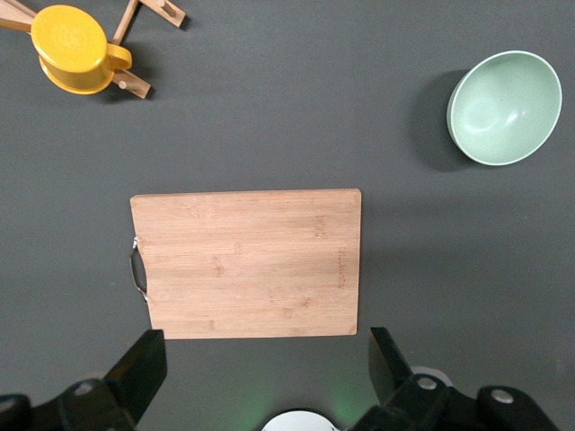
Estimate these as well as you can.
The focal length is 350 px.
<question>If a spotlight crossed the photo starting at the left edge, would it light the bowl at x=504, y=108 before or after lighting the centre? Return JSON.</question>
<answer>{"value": "after"}</answer>
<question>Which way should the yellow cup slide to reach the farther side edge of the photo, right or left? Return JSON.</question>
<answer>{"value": "right"}</answer>
